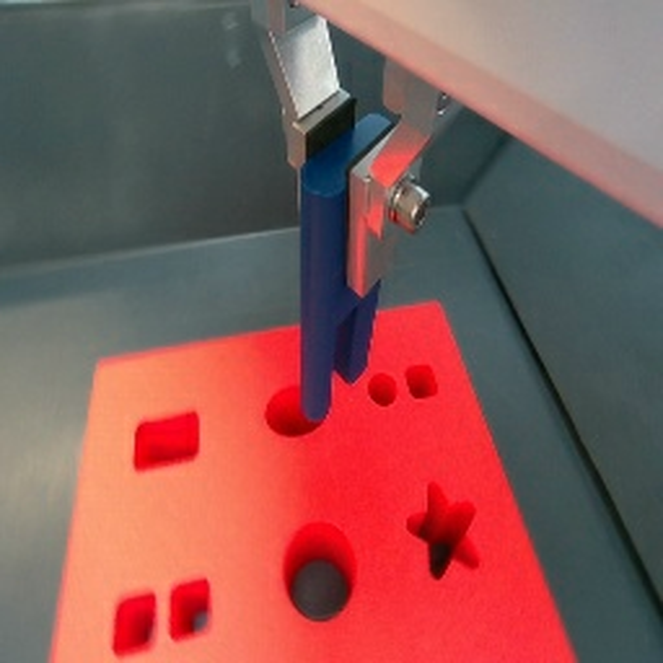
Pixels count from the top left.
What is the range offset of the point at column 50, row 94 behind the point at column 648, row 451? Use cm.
Around 4.8 cm.
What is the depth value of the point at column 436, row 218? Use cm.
Around 40.6 cm.
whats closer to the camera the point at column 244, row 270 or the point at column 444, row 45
The point at column 444, row 45.
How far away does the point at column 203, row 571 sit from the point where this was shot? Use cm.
Around 19.4 cm.
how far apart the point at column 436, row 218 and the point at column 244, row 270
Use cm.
Around 19.4 cm.
